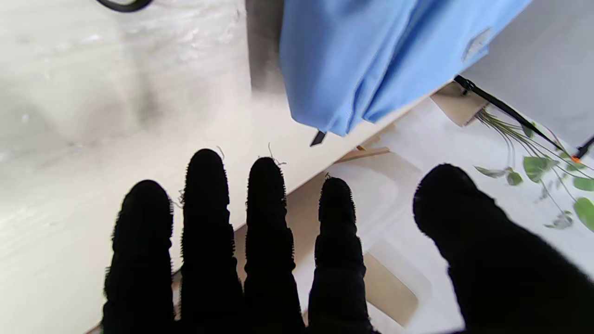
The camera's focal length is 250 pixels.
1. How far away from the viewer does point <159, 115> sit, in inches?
5.9 in
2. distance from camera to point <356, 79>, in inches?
5.8 in
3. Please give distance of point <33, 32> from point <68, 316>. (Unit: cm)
27.8 cm
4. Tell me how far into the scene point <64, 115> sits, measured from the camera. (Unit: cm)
11.5 cm
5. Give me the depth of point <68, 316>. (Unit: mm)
243 mm
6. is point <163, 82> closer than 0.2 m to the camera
yes
